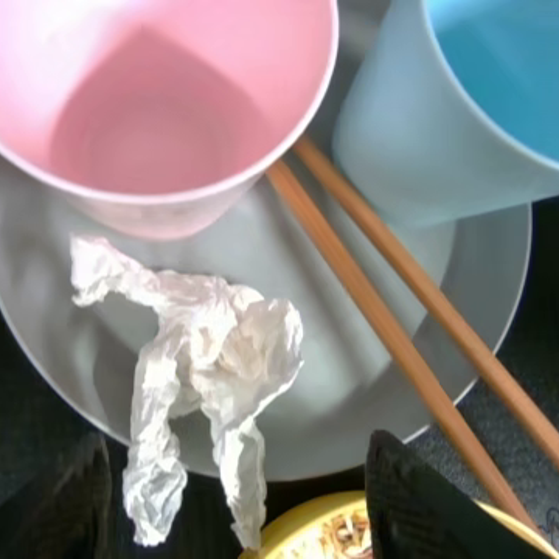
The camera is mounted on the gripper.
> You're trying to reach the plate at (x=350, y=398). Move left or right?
right
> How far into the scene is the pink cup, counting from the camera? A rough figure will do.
18 cm
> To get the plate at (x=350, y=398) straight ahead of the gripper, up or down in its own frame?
down
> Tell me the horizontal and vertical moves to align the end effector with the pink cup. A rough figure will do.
4 cm left, 5 cm up
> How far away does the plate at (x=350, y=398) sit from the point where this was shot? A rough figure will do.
18 cm
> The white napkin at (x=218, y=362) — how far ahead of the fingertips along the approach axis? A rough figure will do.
5 cm
